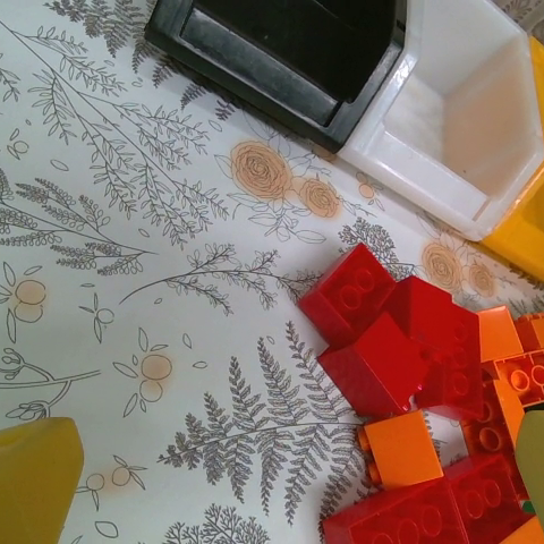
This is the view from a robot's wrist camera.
If the gripper's lateral error is its position minus the red bricks at (377, 329)'s, with leftward positive in the camera view, is that error negative or positive?
[a] negative
[b] positive

b

If pixel rows were numbered from the bottom of the photo upward, which of the red bricks at (377, 329) or the orange brick at (400, 448) would sit on a higher-numbered row?
[a] the orange brick
[b] the red bricks

b

